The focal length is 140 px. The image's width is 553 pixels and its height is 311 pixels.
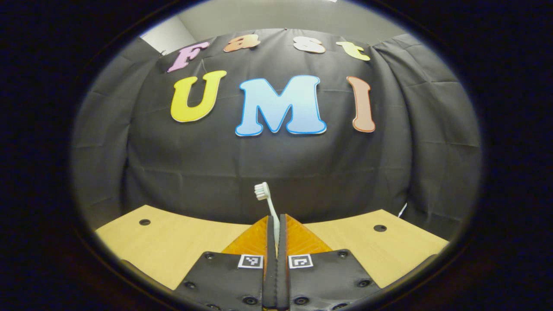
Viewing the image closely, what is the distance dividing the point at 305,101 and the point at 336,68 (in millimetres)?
378

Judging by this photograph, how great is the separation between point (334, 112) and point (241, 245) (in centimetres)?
71.5

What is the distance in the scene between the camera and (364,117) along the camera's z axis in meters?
0.597

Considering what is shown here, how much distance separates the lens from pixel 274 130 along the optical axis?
0.623 m

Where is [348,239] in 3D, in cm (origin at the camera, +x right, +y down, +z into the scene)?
(21.7, 27.6, 31.0)

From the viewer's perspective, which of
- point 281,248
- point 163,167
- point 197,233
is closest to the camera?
point 281,248

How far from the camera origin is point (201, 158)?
0.621 metres

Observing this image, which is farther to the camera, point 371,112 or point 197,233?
point 371,112

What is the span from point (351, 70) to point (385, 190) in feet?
2.865

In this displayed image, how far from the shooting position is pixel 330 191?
620 millimetres

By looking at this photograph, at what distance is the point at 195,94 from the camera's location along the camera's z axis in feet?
2.038

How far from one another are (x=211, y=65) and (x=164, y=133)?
0.576 meters

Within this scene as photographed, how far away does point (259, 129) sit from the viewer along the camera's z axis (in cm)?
62.5

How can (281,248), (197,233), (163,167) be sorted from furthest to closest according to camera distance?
(163,167) → (197,233) → (281,248)

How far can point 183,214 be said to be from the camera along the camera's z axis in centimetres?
60.0

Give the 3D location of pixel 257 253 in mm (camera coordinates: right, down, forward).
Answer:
(-10, 55, 56)

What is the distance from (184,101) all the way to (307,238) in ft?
2.974

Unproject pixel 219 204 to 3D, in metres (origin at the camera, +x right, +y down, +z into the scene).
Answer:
(-0.284, 0.256, 0.614)

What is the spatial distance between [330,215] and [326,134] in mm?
464

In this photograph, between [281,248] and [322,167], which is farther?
[322,167]

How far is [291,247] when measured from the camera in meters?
0.062

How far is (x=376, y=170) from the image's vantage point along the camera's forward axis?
0.618 m

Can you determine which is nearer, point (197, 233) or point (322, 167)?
point (197, 233)
